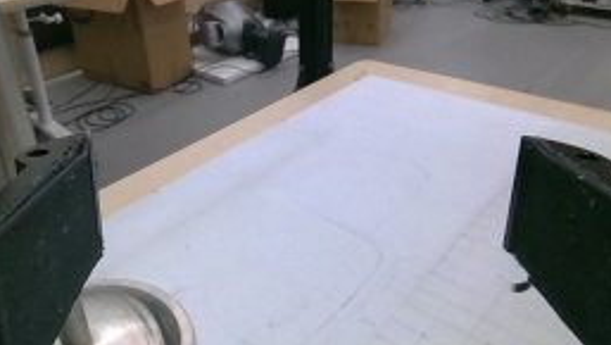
- What is the depth value of the cardboard boxes @ [136, 5]?
1: 4.6 metres
2: 2.1 metres
- 2: 2.1 metres
- What depth would a depth sensor at the camera report for pixel [514, 101]?
1: 0.7 metres
2: 0.4 metres
- 1: 0.7 metres
- If I'm looking through this camera, how far away is pixel [395, 36]?
1: 5.1 metres
2: 3.0 metres
3: 1.8 metres
- 2: 3.0 metres
- Pixel [219, 65] nearer to the lens than pixel [307, 22]?
1: Yes
2: No
- 2: No
- camera to pixel [538, 48] distance pls
1: 2.8 metres
2: 1.5 metres
- 1: 2.8 metres
